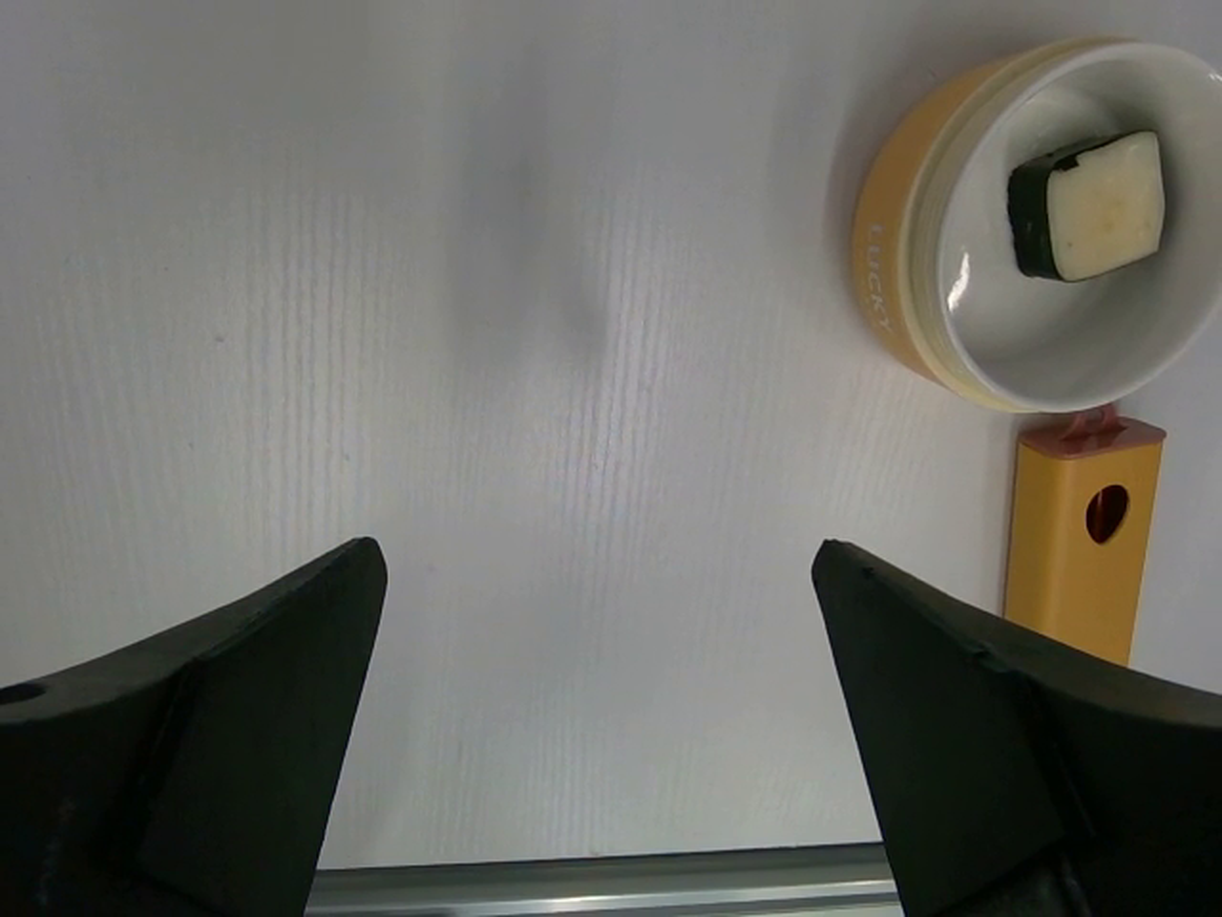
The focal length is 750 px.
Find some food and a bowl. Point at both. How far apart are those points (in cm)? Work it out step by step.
Food: at (1083, 201), depth ≈ 24.0 cm
Bowl: at (1016, 342), depth ≈ 27.6 cm
Gap across the image ≈ 4.1 cm
Depth gap = 27.6 - 24.0 = 3.6 cm
Straight-line distance = √(gap across the image² + depth gap²) = √(4.1² + 3.6²) = 5.5 cm
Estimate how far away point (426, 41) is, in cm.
22.5
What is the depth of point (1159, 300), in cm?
25.4
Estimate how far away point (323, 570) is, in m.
0.12
